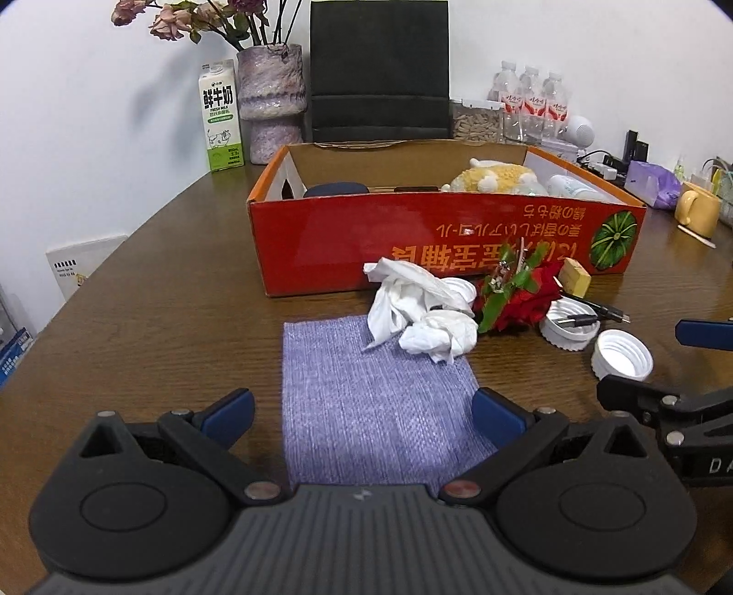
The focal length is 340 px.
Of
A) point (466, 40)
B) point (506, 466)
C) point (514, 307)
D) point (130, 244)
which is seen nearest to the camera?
point (506, 466)

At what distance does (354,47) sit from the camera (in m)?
0.491

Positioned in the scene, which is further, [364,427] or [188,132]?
[188,132]

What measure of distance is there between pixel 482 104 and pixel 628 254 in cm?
44.5

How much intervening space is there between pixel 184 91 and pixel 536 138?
30.82 inches

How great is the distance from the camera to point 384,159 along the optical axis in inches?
15.91

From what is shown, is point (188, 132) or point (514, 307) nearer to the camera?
point (514, 307)

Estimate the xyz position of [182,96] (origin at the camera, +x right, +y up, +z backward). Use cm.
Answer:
(-42.2, 48.8, -60.3)

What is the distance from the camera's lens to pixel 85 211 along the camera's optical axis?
739 millimetres

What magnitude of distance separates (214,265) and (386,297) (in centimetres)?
18.0

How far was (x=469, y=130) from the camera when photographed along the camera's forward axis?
58.3 cm

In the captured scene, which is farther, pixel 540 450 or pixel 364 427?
pixel 364 427

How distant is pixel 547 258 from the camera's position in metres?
0.242

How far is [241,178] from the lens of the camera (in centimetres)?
54.1

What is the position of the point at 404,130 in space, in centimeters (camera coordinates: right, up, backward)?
(7.7, 33.1, -58.0)

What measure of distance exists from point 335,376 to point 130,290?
0.733 feet

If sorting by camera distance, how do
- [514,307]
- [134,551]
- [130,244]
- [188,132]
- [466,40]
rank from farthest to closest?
[188,132], [466,40], [130,244], [514,307], [134,551]

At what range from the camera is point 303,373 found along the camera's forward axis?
17.4 centimetres

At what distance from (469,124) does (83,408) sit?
70.4 centimetres

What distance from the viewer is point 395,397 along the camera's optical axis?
0.159 metres

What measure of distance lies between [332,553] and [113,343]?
24.1cm

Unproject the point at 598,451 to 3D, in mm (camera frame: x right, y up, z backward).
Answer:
(58, -36, -64)

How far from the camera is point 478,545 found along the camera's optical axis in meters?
0.043
